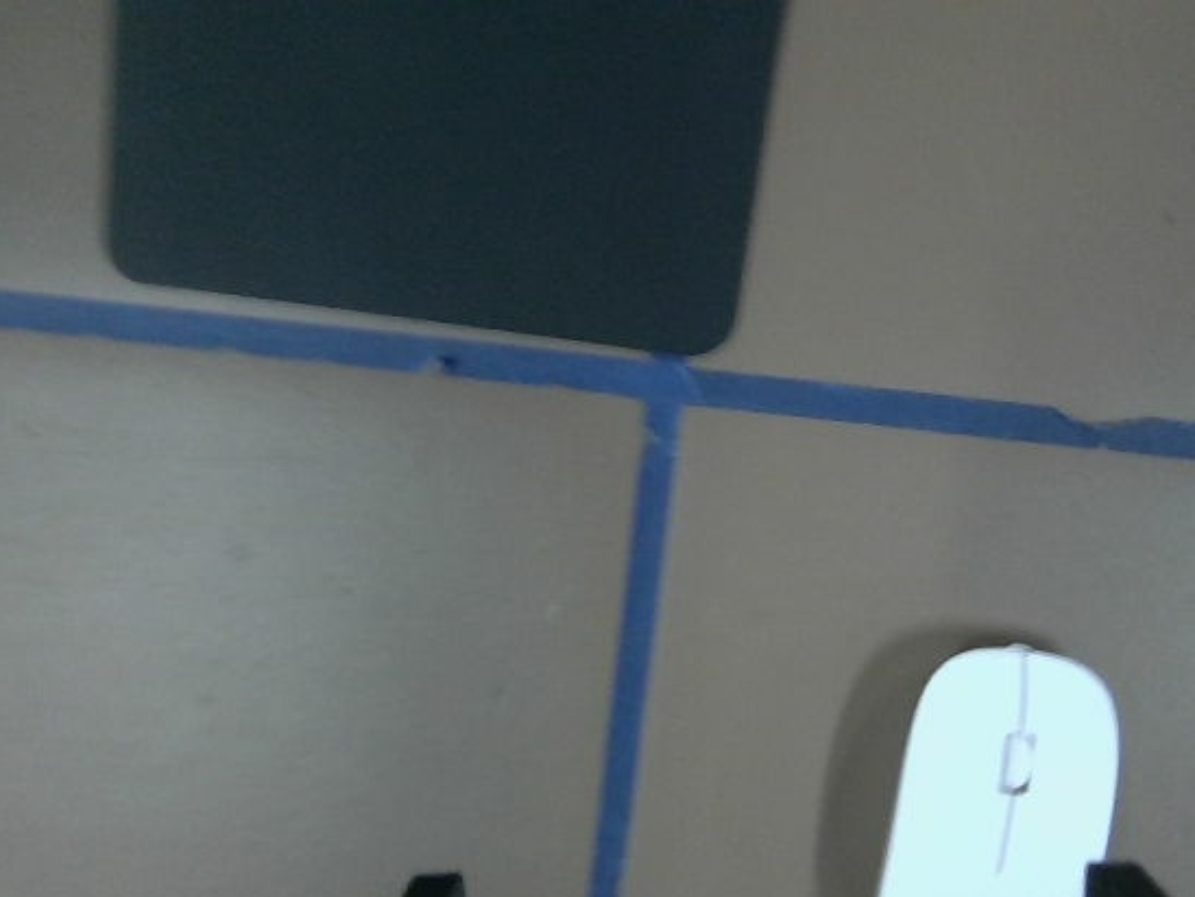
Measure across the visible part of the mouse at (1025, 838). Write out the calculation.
Real size ≈ 6.1 cm
Edge pixels: (895, 812), (1104, 854)
Size in pixels = sqrt((1104 - 895)^2 + (854 - 812)^2) = 213 px
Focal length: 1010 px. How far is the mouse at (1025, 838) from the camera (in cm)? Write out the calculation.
Depth = focal length * real size / size in pixels = 1010 * 6.1 / 213 = 28.9 cm
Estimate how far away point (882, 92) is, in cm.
24.9
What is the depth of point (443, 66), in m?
0.25
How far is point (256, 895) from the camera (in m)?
0.31
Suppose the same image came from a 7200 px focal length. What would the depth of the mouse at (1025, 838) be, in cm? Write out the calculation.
Depth = focal length * real size / size in pixels = 7200 * 6.1 / 213 = 206.2 cm
